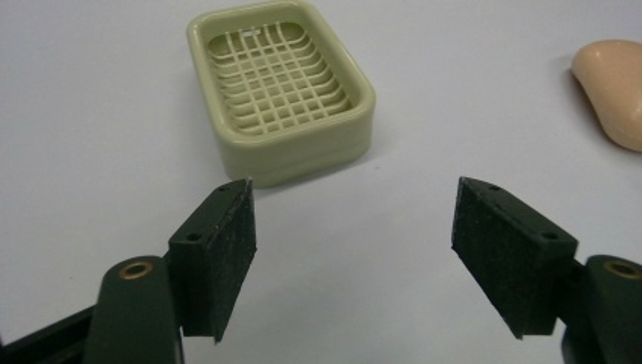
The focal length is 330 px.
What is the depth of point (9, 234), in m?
0.15
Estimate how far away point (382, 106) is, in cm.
20.9
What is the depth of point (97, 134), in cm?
19.2
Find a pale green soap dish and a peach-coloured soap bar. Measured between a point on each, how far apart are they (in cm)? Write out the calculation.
Pale green soap dish: at (288, 91), depth: about 19.4 cm
Peach-coloured soap bar: at (607, 62), depth: about 20.6 cm
Offset across the image: about 20.1 cm
Depth offset = 20.6 - 19.4 = 1.2 cm
Distance = sqrt(offset across the image^2 + depth offset^2) = sqrt(20.1^2 + 1.2^2) = 20.1 cm
